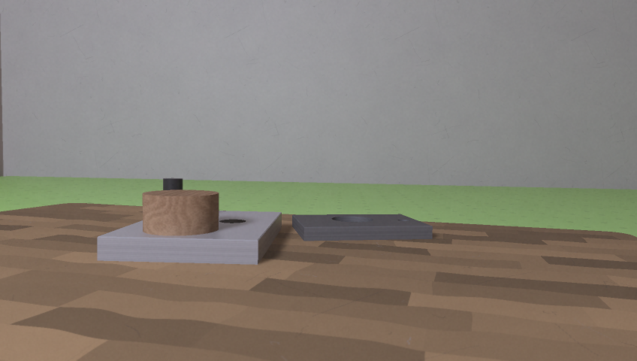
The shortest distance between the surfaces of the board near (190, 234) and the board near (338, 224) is 1 centimetre.
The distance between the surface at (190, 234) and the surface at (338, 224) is 11 centimetres.
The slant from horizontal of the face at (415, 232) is 90°.
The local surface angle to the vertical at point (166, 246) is 0°.
